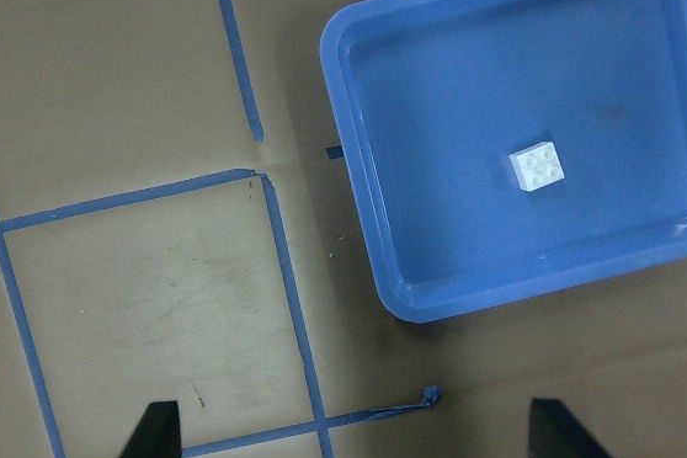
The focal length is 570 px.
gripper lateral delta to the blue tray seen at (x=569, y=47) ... 8.0 in right.
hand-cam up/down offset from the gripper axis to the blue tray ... 5.9 in up.
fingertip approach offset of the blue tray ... 13.7 in.
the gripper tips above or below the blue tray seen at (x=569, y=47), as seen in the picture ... Below.
